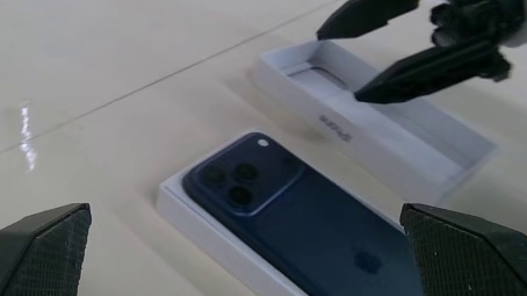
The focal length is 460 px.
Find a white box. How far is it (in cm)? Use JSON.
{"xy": [418, 150], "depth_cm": 35.3}
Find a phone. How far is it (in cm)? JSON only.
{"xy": [346, 257], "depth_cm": 23.6}
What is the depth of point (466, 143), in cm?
35.6
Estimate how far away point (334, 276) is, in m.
0.226
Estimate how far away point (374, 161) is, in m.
0.327
